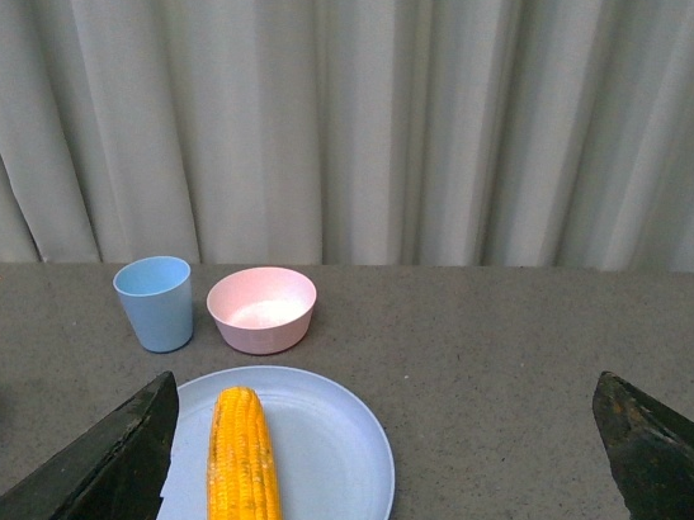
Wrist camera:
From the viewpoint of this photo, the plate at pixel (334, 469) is 0.401 m away.
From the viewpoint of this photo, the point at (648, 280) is 0.680 m away.
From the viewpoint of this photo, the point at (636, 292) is 0.654 m away.
